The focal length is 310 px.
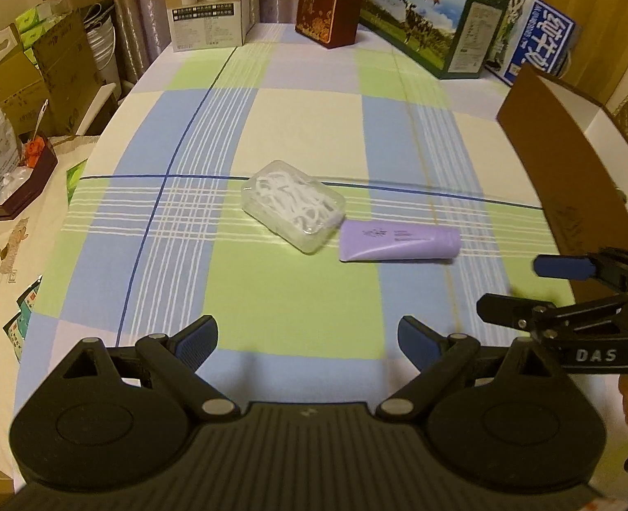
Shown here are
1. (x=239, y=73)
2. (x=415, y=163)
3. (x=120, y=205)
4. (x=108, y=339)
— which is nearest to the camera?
(x=108, y=339)

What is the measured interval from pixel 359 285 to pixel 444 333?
8.5 centimetres

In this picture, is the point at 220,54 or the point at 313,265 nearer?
the point at 313,265

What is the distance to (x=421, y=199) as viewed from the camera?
12.04 inches

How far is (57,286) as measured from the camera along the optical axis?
22.1cm

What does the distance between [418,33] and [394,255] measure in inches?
17.31

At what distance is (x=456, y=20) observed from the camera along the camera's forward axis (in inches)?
13.07

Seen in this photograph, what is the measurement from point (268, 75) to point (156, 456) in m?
0.464

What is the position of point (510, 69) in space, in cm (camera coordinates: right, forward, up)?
(41.1, 44.9, 38.0)

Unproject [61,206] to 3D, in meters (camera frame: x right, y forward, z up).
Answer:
(-0.635, 0.569, 0.117)

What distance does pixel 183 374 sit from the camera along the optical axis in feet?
0.242

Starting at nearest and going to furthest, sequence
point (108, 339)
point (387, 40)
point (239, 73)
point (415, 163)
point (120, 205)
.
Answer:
1. point (108, 339)
2. point (120, 205)
3. point (415, 163)
4. point (239, 73)
5. point (387, 40)

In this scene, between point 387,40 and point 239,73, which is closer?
point 239,73

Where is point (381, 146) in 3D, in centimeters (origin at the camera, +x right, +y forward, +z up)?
(7.9, 33.8, 12.8)

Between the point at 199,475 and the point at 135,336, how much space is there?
0.709ft

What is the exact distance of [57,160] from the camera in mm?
642

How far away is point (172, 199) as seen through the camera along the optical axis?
0.280 meters

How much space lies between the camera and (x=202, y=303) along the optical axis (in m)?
0.235

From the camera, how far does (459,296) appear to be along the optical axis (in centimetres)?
25.6

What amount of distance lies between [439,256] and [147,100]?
1.406 feet

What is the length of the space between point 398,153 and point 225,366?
287 mm

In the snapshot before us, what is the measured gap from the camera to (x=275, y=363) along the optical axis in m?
0.218

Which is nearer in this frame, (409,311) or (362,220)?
(409,311)
